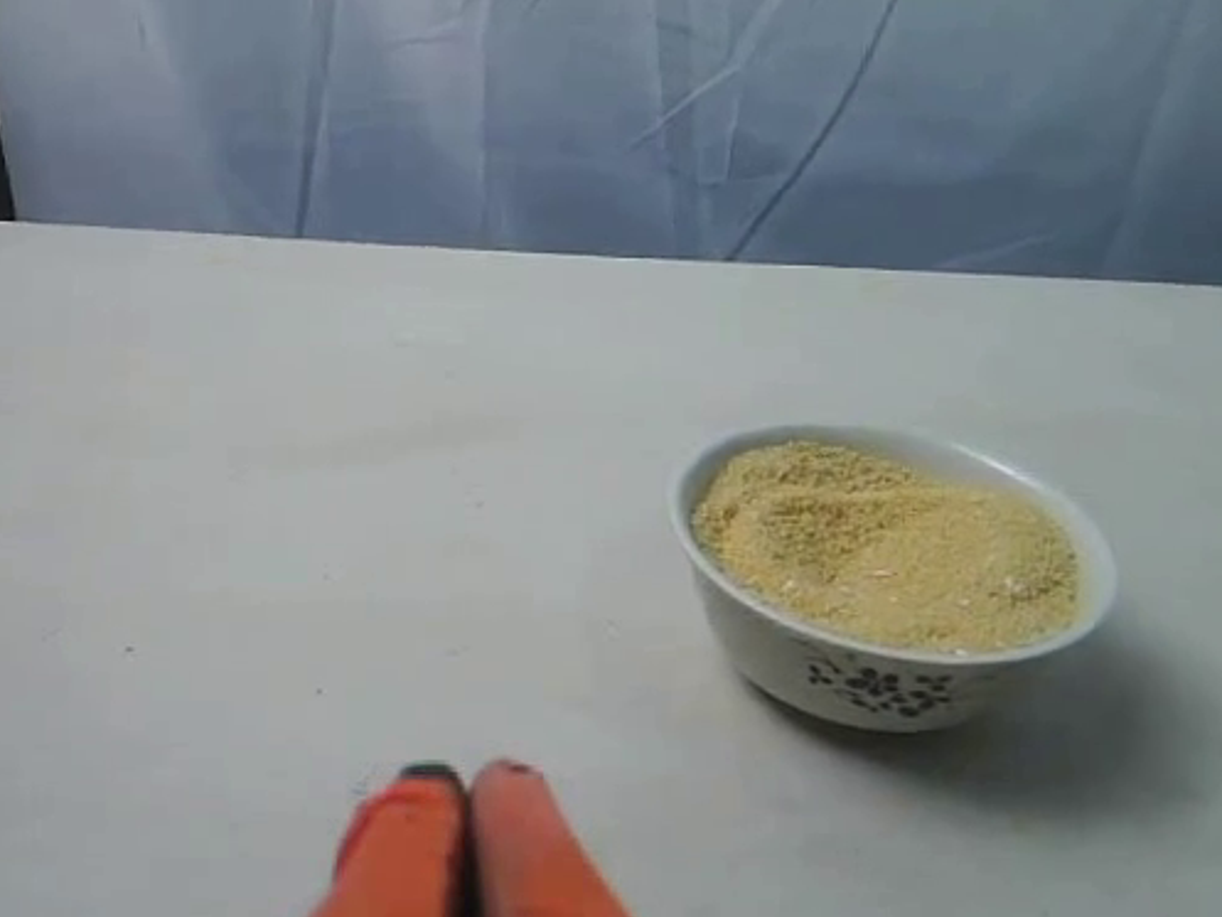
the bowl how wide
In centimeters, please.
11.9
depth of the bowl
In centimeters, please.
32.8
